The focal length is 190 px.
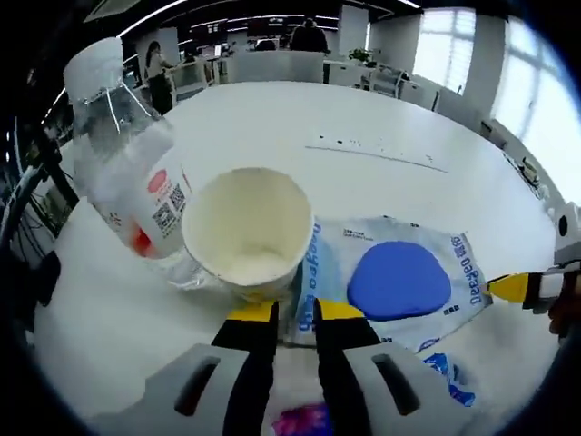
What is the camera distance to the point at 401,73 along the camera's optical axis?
2.028 metres

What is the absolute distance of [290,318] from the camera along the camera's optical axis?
12.3 cm

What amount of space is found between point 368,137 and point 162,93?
11.378ft

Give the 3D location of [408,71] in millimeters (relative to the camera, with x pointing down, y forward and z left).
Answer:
(-3031, 2618, -2330)

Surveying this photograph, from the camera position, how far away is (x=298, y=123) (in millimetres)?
350

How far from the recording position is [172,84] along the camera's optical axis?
4.738 ft

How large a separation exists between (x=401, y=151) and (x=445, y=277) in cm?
25.6

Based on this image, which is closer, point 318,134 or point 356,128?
point 318,134

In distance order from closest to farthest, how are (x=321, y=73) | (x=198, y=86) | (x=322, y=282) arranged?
(x=322, y=282)
(x=321, y=73)
(x=198, y=86)

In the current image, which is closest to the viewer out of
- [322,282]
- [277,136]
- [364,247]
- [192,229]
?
[192,229]

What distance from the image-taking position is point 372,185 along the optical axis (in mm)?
237

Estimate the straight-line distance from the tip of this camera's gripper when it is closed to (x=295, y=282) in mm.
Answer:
14

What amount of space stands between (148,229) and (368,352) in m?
0.109

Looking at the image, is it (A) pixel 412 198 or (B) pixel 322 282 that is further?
(A) pixel 412 198

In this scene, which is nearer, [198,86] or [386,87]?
[198,86]

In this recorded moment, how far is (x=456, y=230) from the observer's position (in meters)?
0.196

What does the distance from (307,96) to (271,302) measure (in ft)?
1.890

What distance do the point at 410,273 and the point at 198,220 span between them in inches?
6.72

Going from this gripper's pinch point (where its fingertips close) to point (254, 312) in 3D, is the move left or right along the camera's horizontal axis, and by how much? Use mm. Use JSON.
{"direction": "left", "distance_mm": 19}

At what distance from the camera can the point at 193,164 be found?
0.252 m

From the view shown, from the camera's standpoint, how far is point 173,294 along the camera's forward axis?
133mm

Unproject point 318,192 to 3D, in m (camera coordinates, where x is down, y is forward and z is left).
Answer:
(-0.029, 0.222, -0.025)

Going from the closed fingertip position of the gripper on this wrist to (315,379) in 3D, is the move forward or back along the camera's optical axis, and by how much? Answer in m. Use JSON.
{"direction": "back", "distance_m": 0.024}

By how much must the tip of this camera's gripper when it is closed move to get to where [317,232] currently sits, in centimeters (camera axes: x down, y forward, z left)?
(-3.7, 3.8, -2.0)

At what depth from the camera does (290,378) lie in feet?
0.331

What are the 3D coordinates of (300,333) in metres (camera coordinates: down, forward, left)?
(0.080, 0.113, -0.002)

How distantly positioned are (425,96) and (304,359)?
353.1 centimetres
